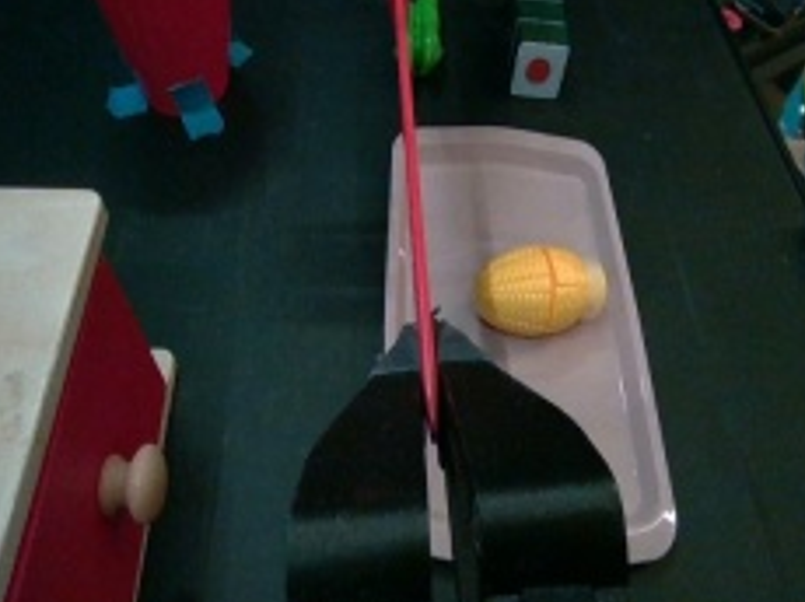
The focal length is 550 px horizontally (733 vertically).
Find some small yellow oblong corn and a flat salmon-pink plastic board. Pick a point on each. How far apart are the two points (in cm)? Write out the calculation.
Small yellow oblong corn: pixel (544, 285), depth ≈ 30.3 cm
Flat salmon-pink plastic board: pixel (631, 376), depth ≈ 31.6 cm
Difference across the image ≈ 6.7 cm
Depth difference = 31.6 − 30.3 = 1.3 cm
Straight-line distance = √(difference across the image² + depth difference²) = √(6.7² + 1.3²) = 6.8 cm
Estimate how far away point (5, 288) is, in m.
0.186
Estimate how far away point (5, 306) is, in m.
0.183
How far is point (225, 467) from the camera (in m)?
0.285
